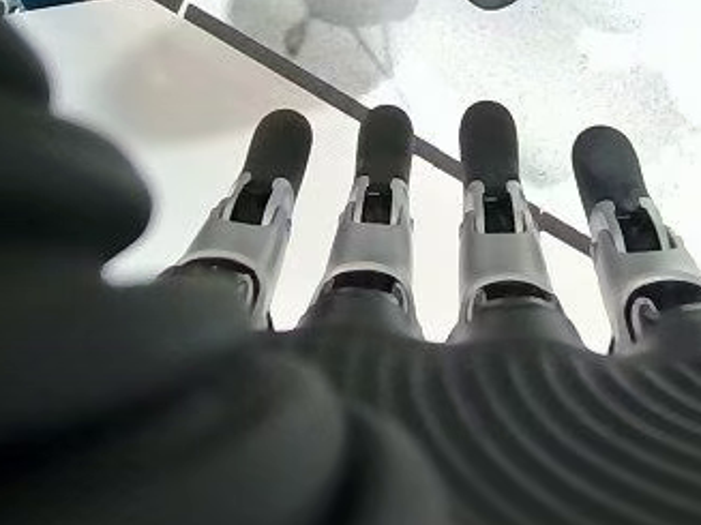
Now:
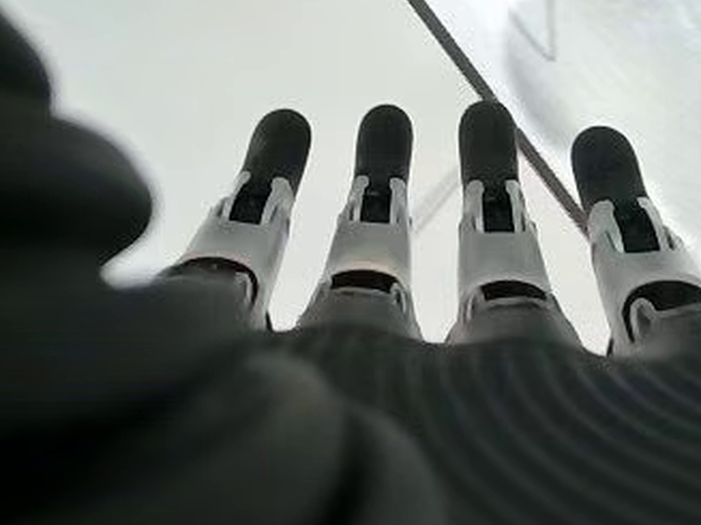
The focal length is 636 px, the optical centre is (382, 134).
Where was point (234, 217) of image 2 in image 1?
on the gripper
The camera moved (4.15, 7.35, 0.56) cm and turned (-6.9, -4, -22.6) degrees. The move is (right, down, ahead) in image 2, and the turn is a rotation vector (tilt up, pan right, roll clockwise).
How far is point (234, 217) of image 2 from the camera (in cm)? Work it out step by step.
Same point in image 1: it moves with the camera, so can't triangulate
Depth by eye ≈ 10.6 cm
